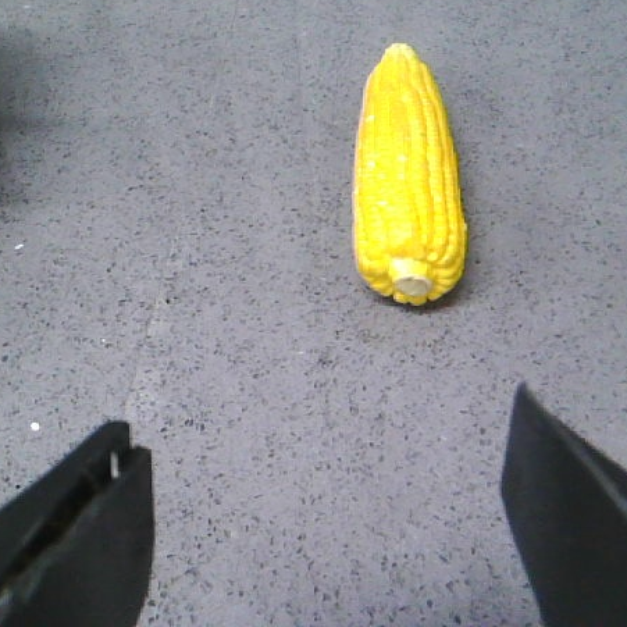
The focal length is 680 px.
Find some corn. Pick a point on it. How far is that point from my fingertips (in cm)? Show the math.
Where the fingertips would meet: at (327, 464), depth ~ 11.7 cm
Corn: at (412, 234), depth ~ 29.1 cm
Ahead = object depth - fingertip depth = 29.1 - 11.7 = 17.4 cm
Right of the fingertips ~ 4.1 cm
Down from the fingertips ~ -5.0 cm
Straight-line distance = sqrt(ahead**2 + right**2 + down**2) = sqrt(17.4**2 + 4.1**2 + (-5.0)**2) = 18.6 cm
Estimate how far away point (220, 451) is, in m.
0.28
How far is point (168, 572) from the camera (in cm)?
25.3
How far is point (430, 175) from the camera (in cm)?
31.2
